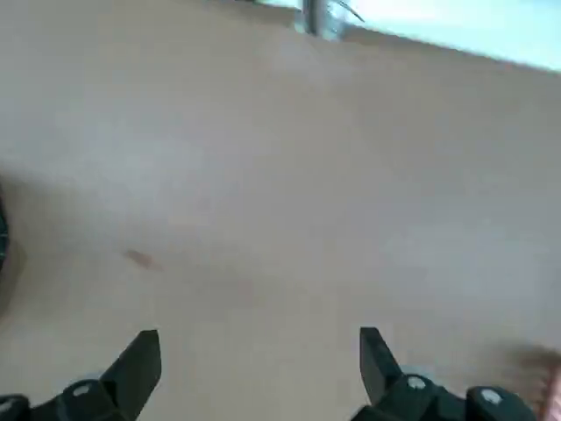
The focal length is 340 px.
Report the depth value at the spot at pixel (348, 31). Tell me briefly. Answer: The range from the camera to the spot at pixel (348, 31) is 56.0 centimetres.
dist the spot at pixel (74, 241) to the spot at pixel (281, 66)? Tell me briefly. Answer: Going straight from the spot at pixel (74, 241) to the spot at pixel (281, 66) covers 46.8 centimetres.
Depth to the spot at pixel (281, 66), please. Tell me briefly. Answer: The depth of the spot at pixel (281, 66) is 56.9 centimetres.
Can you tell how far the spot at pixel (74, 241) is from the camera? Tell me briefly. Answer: The spot at pixel (74, 241) sits 58.7 centimetres from the camera.
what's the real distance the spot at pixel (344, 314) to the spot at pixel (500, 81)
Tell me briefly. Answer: From the spot at pixel (344, 314) to the spot at pixel (500, 81) it is 43.5 centimetres.
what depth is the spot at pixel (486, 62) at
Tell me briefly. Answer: The z-distance from the camera to the spot at pixel (486, 62) is 52.7 centimetres.
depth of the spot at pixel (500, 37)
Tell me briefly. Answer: In camera coordinates, the spot at pixel (500, 37) has a depth of 52.3 centimetres.
